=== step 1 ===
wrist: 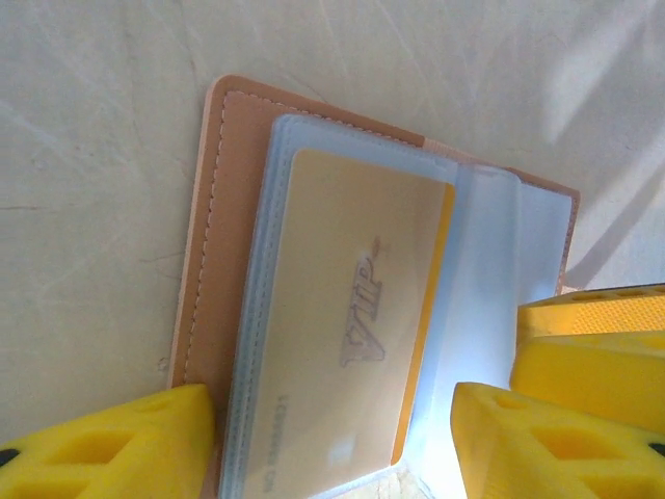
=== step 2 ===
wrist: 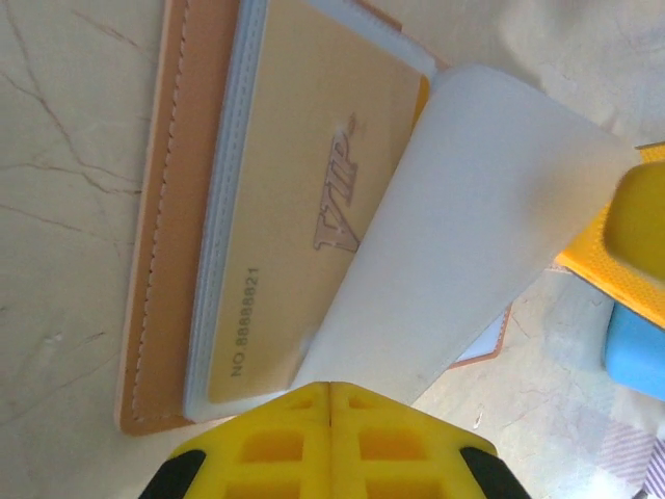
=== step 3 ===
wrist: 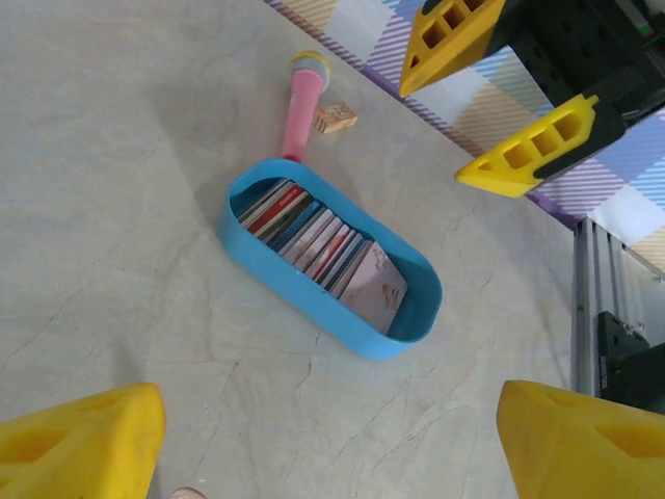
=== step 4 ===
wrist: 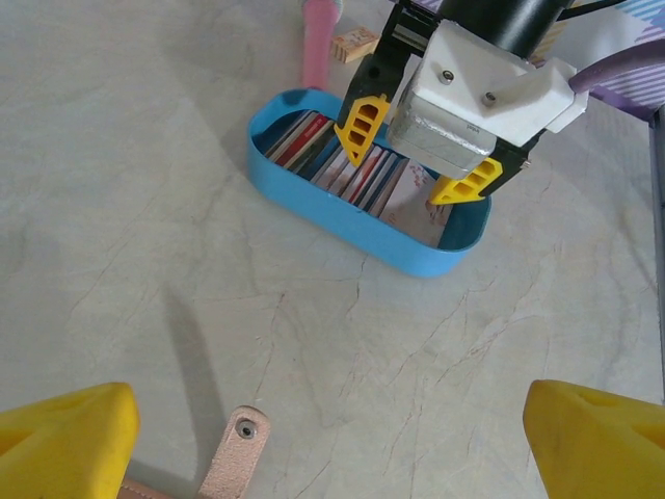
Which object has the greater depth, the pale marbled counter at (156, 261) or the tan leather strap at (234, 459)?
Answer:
I'd go with the pale marbled counter.
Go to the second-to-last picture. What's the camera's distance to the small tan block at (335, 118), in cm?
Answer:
Roughly 49 cm.
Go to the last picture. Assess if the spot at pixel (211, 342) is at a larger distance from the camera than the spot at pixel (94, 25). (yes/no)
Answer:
No.
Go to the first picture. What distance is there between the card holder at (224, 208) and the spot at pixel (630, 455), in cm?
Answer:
Looks like 8 cm.
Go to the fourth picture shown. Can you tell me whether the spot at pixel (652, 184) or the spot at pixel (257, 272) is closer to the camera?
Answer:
The spot at pixel (257, 272) is closer.
